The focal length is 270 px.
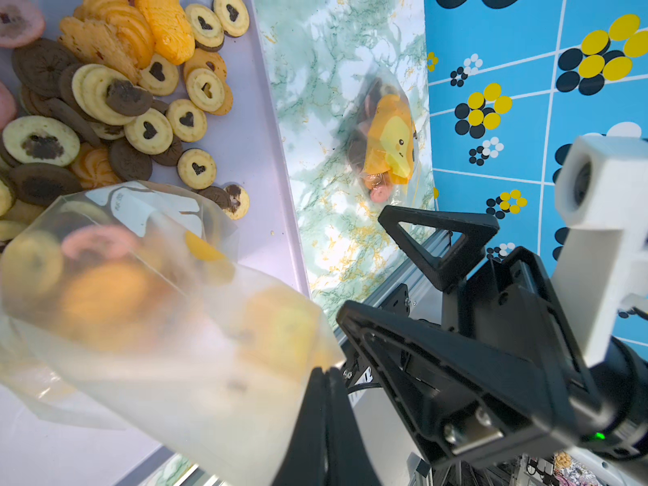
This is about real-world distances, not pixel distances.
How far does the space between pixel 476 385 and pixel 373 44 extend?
0.408 metres

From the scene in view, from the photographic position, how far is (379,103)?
360mm

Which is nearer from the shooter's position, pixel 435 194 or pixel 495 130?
pixel 495 130

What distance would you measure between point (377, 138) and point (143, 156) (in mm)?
256

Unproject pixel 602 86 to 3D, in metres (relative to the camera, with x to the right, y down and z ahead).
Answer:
(0.414, -0.218, 0.398)

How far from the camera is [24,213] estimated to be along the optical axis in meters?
0.153

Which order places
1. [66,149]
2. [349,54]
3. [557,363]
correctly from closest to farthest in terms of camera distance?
[557,363] < [66,149] < [349,54]

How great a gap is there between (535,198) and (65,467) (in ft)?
2.315

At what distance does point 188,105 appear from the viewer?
210mm

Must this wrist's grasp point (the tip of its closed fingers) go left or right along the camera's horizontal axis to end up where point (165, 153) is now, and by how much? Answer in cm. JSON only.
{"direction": "left", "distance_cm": 12.0}

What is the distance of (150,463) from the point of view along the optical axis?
0.243 m

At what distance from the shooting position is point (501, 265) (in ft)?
0.620

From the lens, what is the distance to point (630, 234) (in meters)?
0.102

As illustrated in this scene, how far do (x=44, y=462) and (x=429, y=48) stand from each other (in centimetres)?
72.5

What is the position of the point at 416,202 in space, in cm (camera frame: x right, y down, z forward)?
(18.0, -7.4, 52.9)

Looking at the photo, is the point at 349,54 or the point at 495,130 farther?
the point at 495,130

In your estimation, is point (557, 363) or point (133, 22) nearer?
point (557, 363)

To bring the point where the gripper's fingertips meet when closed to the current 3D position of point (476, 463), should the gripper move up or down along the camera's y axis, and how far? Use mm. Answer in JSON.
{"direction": "down", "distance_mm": 39}

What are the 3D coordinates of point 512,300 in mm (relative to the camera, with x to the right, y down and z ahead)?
(100, 28, 148)

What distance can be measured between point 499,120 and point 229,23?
1.632ft

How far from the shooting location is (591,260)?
0.122 meters

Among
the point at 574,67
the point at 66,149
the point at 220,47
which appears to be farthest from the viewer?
the point at 574,67

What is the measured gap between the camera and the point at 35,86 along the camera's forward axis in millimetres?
147

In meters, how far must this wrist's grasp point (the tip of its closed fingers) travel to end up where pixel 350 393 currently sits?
0.394

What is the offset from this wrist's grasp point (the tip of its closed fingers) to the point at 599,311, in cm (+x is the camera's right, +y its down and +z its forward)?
(11.6, -1.9, 1.9)

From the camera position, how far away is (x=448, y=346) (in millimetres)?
113

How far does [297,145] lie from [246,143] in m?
0.066
